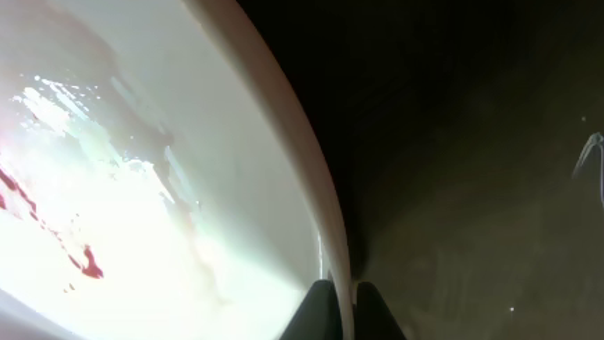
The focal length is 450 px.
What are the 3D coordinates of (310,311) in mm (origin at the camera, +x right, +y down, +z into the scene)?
(2, 24, 79)

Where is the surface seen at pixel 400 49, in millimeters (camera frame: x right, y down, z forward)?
(16, -19, 70)

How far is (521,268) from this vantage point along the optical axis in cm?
8.8

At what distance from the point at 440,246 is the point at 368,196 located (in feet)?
0.061

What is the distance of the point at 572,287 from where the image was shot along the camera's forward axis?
8.5 cm

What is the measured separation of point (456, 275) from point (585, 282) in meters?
0.025

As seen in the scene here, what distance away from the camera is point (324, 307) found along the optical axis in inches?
3.16

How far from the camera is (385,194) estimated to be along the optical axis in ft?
0.300

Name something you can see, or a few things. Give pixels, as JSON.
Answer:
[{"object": "tray floor", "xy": [529, 99]}]

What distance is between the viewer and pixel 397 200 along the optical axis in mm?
91

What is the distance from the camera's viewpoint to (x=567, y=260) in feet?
0.268

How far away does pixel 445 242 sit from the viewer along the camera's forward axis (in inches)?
3.63

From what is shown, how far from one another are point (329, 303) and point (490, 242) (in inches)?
1.33

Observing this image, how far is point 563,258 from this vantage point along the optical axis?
0.268 ft
